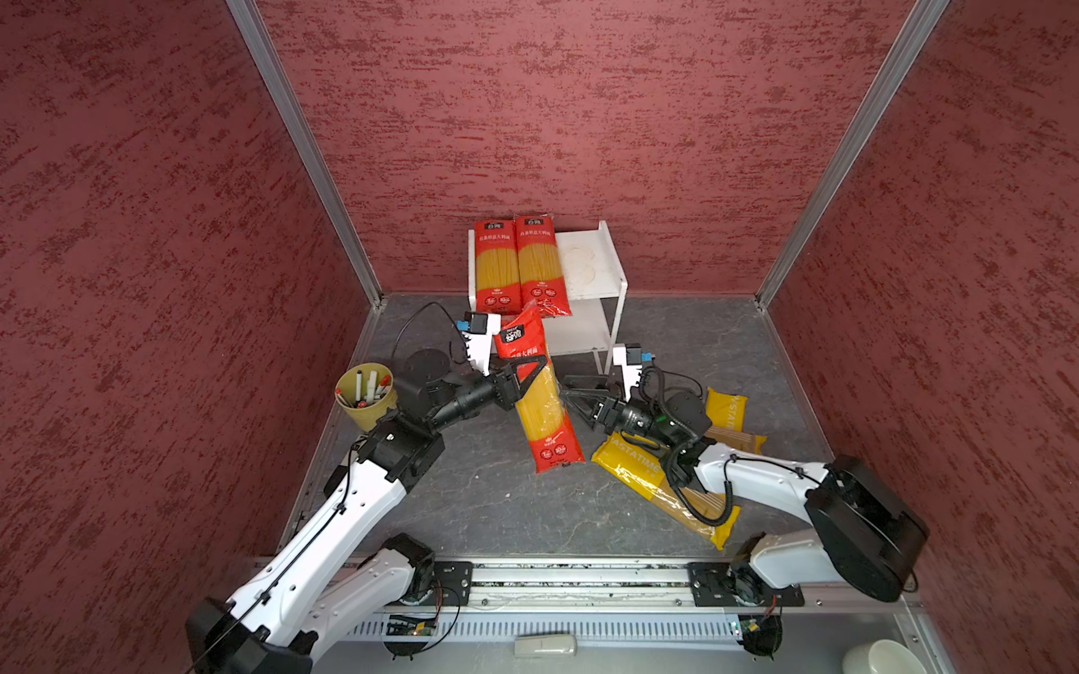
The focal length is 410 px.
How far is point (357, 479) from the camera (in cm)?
48.2
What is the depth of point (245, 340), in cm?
74.3
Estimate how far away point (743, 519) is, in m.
0.837
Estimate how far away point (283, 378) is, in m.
0.849
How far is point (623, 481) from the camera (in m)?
0.872
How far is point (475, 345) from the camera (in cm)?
58.7
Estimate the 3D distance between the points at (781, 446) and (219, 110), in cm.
128.9
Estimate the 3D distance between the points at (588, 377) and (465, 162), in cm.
58.1
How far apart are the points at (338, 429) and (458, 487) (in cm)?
34.5
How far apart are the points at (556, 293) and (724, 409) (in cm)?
52.8
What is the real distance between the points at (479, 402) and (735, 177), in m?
0.815
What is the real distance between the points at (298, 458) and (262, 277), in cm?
40.5
